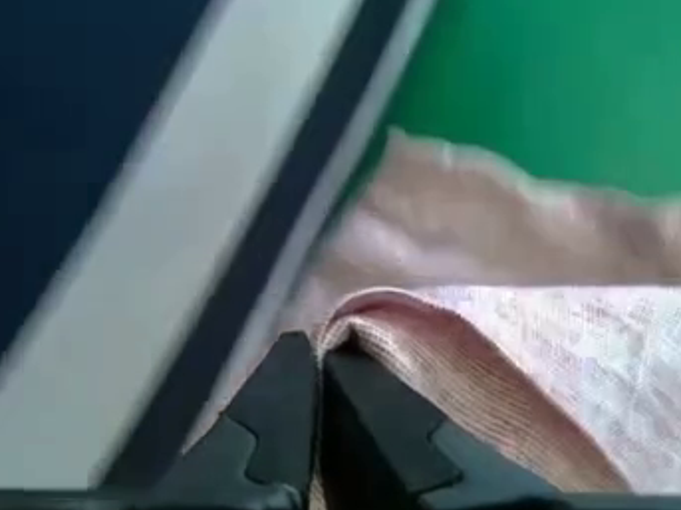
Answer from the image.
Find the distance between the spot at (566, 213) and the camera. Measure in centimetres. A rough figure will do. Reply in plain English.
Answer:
The spot at (566, 213) appears at a camera distance of 25 centimetres.
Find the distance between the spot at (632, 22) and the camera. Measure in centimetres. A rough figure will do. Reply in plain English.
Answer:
The spot at (632, 22) appears at a camera distance of 27 centimetres.
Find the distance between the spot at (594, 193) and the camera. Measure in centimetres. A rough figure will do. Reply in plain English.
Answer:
The spot at (594, 193) appears at a camera distance of 25 centimetres.
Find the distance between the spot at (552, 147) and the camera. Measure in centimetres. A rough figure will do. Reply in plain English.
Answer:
The spot at (552, 147) appears at a camera distance of 26 centimetres.
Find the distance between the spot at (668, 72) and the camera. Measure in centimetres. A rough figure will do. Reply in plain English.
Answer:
The spot at (668, 72) appears at a camera distance of 26 centimetres.
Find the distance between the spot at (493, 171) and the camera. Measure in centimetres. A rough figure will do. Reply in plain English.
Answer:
The spot at (493, 171) appears at a camera distance of 27 centimetres.
